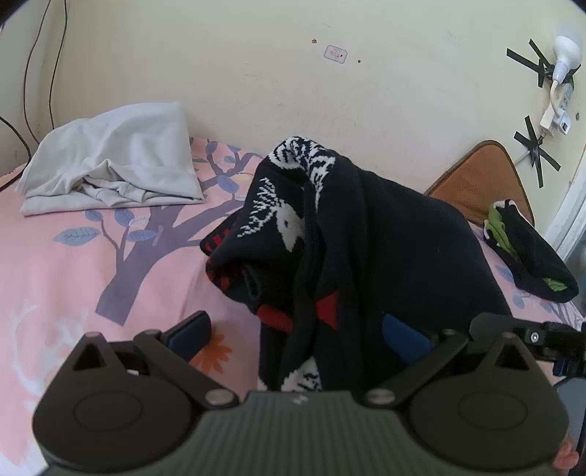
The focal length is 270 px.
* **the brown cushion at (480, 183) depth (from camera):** 46.1 cm
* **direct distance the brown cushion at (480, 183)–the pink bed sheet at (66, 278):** 64.1 cm
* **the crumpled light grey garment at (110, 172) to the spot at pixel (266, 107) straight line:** 27.2 cm
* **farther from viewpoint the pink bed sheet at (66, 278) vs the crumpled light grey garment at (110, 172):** the crumpled light grey garment
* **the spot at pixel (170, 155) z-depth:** 29.1 cm
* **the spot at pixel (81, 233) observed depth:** 17.0 cm
